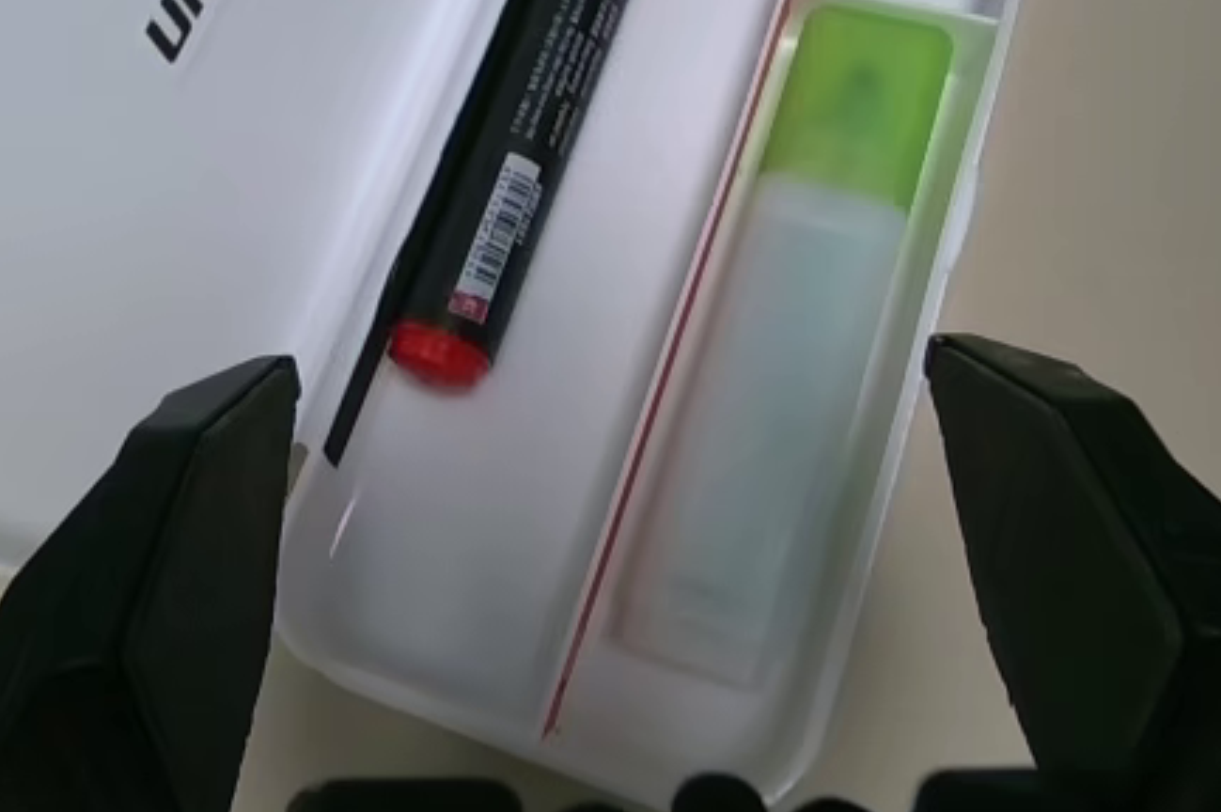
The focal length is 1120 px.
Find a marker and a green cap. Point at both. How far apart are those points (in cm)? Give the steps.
Marker: at (466, 283), depth: about 17.8 cm
Green cap: at (867, 71), depth: about 18.7 cm
Offset across the image: about 7.6 cm
Depth offset = 18.7 - 17.8 = 0.9 cm
Distance = sqrt(offset across the image^2 + depth offset^2) = sqrt(7.6^2 + 0.9^2) = 7.7 cm
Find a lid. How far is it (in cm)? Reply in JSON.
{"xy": [97, 142], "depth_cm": 15.1}
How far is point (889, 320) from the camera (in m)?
0.18
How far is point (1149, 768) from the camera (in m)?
0.08
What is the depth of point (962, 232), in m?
0.18
